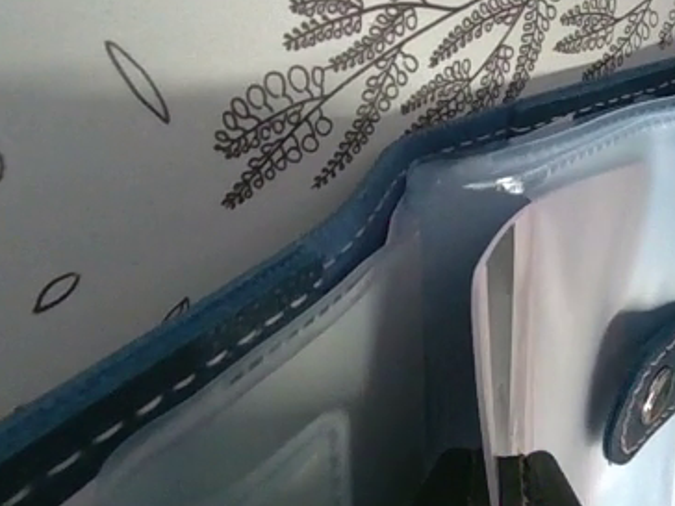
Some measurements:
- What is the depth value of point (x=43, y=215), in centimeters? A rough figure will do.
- The depth is 7 cm.
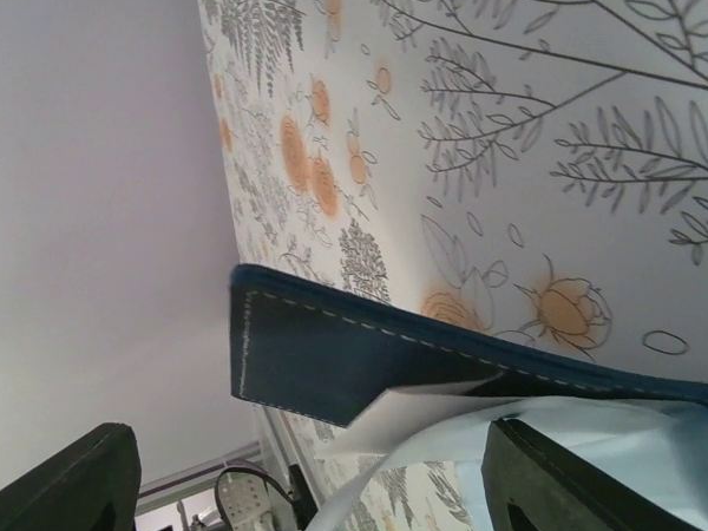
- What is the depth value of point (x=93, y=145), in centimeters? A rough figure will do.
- The depth is 46 cm.
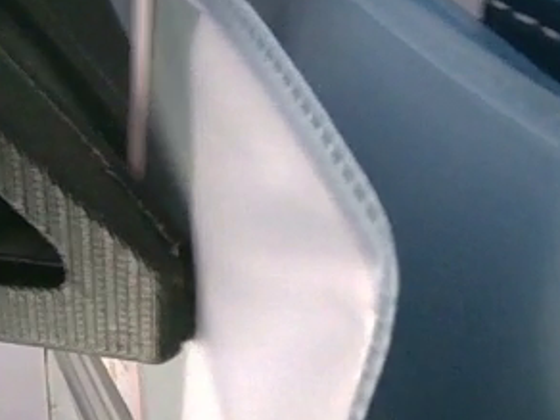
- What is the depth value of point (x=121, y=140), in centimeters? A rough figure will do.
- The depth is 10 cm.
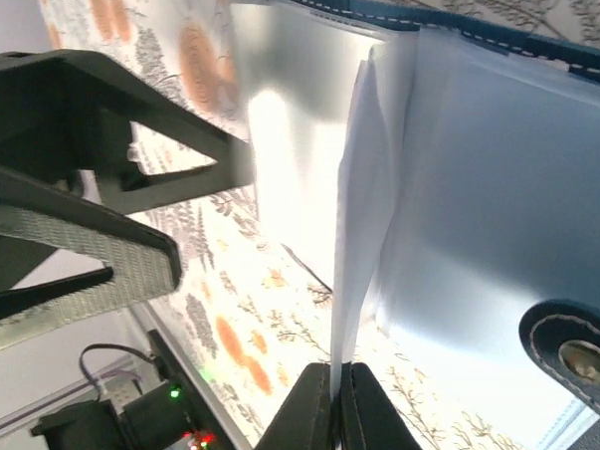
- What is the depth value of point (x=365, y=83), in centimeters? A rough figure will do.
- The depth is 10 cm.
